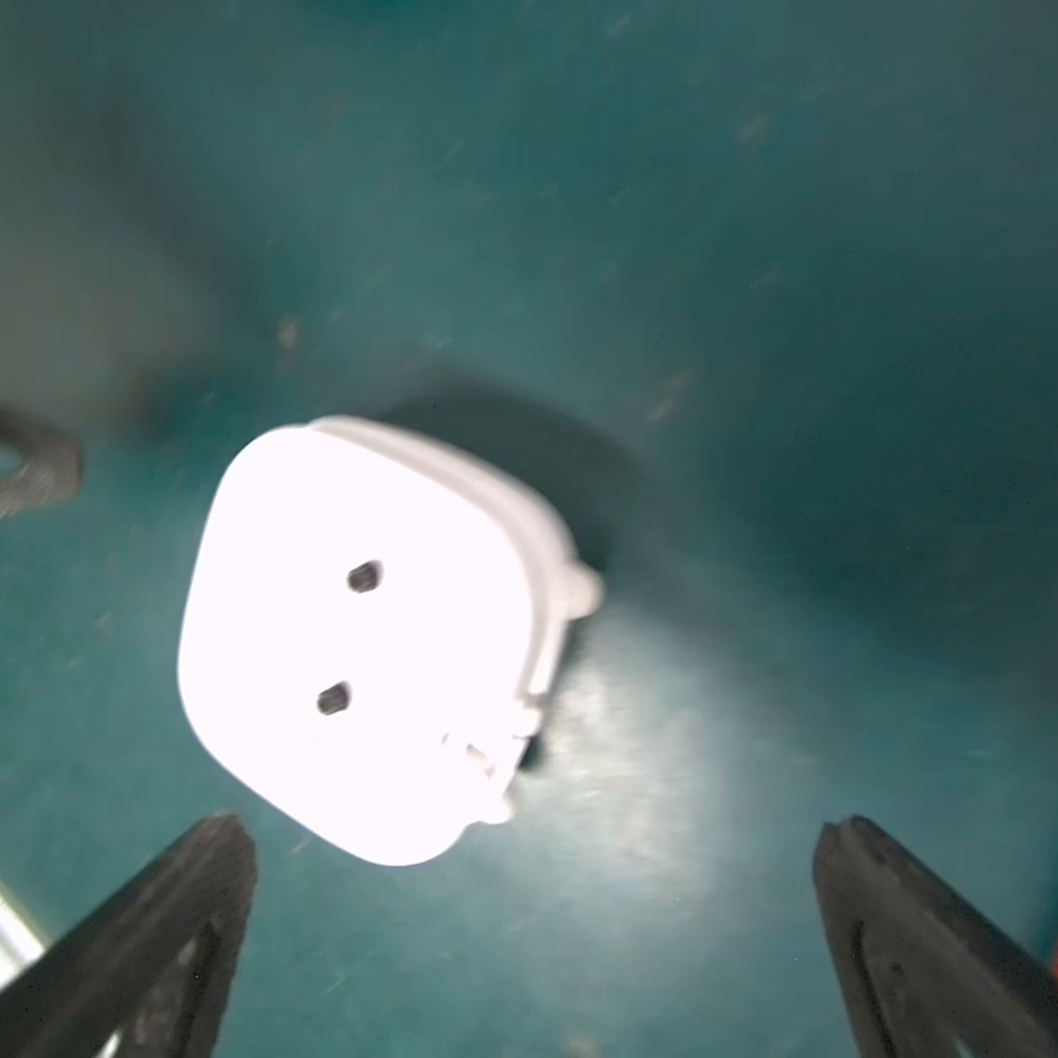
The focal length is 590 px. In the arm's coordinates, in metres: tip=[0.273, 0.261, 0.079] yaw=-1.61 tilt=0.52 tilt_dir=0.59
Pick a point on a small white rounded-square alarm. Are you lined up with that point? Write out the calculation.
Small white rounded-square alarm: pixel (393, 582)
Where the gripper would land: (616, 702)
Error right in the image ≈ -0.048 m
Error up in the image ≈ 0.034 m
Image right, in the arm's axes = (cos(yaw), sin(yaw)) = (cos(-1.61), sin(-1.61)) = (-0.039, -0.999)
Image up, in the arm's axes = (-sin(yaw), cos(yaw)) = (0.999, -0.039)
Move = error right · image right + error up · image up = -0.048 · (-0.039, -0.999) + 0.034 · (0.999, -0.039) = (0.036, 0.047) m
Goal = tip + move = (0.273, 0.261) + (0.036, 0.047) = (0.309, 0.308) m
Length of the move = √(0.036² + 0.047²) = 0.059 m
Lined up (within 0.02 m)? 0.059 ≥ 0.02, so no
